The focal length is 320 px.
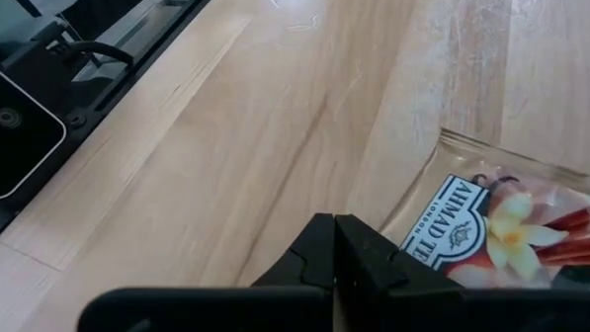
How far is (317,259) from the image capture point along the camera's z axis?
0.069 metres

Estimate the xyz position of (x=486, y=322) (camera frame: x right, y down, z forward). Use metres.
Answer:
(0.022, 0.018, 0.035)

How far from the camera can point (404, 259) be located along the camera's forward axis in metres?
0.070

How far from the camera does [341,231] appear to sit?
88mm

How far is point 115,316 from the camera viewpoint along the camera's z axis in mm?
36

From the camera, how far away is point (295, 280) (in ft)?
0.197

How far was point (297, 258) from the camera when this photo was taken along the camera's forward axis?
70 mm

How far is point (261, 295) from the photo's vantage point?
0.035 metres

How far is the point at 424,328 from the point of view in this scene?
0.145 ft

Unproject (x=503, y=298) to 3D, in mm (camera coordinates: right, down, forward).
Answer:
(23, 15, 34)
